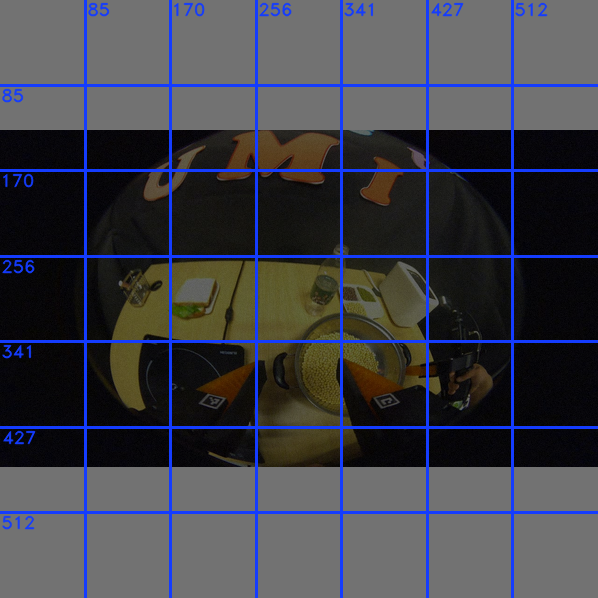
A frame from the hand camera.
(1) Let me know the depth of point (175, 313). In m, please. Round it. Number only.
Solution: 0.29
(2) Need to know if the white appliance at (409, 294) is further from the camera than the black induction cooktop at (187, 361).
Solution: yes
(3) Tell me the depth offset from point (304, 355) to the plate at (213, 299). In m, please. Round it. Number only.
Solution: 0.08
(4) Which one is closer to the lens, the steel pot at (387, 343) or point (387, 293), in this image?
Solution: steel pot at (387, 343)
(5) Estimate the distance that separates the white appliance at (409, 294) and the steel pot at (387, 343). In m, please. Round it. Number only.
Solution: 0.19
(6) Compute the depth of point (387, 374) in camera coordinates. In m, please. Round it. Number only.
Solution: 0.27
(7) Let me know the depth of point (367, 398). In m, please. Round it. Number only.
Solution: 0.07
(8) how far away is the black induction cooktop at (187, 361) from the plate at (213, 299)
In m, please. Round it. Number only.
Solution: 0.22
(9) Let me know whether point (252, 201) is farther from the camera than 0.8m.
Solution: no
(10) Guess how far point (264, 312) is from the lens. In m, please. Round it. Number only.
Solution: 0.38
